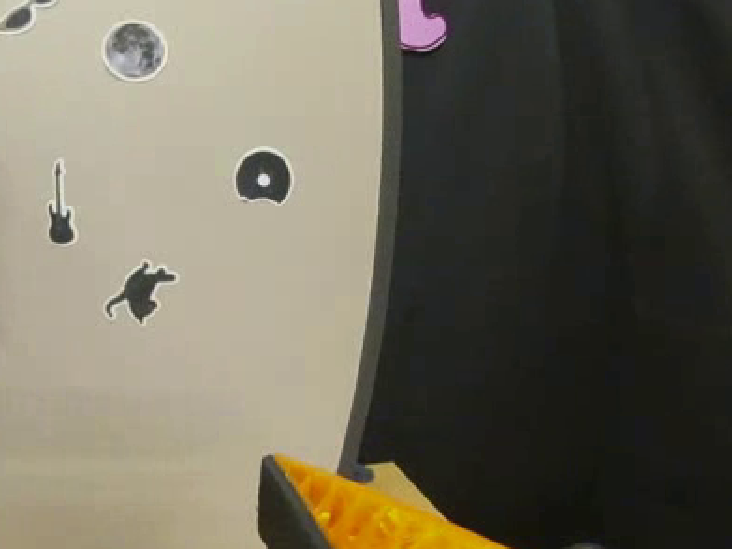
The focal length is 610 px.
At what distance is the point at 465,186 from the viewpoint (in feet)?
3.877

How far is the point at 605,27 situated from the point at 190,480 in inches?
41.85

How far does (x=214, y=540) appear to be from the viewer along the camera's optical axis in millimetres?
478

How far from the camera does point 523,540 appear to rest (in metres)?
1.173

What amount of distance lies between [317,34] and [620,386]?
926 millimetres

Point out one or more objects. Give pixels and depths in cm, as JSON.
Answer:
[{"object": "figure silhouette", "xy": [141, 289], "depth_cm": 39.9}, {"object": "moon disc", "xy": [135, 51], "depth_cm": 36.3}, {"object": "guitar", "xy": [57, 208], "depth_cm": 36.2}, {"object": "record", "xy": [261, 175], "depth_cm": 41.9}]

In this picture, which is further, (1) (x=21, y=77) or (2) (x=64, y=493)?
(2) (x=64, y=493)

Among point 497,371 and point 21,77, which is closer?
point 21,77

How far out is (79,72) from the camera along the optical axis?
0.349 metres

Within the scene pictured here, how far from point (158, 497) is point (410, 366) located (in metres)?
0.809

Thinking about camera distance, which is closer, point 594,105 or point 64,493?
point 64,493

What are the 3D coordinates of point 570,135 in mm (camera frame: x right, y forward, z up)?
(411, 1114, 276)

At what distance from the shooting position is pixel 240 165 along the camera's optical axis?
410mm

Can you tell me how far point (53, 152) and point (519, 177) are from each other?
0.966 m

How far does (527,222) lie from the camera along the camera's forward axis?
3.861 ft

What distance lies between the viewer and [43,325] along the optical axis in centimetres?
37.5

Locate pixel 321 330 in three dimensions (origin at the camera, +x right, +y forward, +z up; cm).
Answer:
(-3.3, 46.7, -4.8)

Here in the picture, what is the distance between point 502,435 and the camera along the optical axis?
1.230 metres
